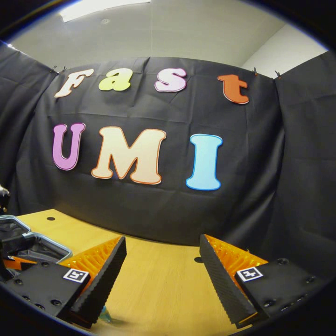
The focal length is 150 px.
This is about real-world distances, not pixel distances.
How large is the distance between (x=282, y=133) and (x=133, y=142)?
88.1 cm

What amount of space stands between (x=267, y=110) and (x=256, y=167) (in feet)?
1.394

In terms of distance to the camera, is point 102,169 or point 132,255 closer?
point 132,255

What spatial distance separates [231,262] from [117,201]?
0.730 metres

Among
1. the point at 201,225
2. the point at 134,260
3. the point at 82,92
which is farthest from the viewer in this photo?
the point at 82,92

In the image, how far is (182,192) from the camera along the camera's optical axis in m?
0.719

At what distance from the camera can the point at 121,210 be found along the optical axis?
2.398 feet

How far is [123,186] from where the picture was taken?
0.736m

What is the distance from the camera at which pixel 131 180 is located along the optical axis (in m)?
0.737

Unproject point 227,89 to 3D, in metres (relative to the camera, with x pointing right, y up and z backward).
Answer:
(0.372, 0.555, -0.762)

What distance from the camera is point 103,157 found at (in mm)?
745

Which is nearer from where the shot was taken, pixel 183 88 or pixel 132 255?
pixel 132 255

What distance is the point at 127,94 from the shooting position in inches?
31.43

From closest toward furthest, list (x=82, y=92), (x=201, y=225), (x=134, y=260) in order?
(x=134, y=260), (x=201, y=225), (x=82, y=92)

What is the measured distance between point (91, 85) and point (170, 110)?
2.092ft

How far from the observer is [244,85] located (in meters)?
0.755

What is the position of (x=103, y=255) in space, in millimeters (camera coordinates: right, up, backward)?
(-55, -84, -99)

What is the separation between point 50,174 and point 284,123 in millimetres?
1517

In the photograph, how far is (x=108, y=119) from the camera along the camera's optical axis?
30.28 inches

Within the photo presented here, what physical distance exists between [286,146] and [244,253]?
33.64 inches

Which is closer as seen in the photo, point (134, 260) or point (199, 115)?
point (134, 260)

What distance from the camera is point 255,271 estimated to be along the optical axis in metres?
0.058

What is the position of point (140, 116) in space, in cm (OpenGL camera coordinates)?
(-15.0, 32.2, -77.7)
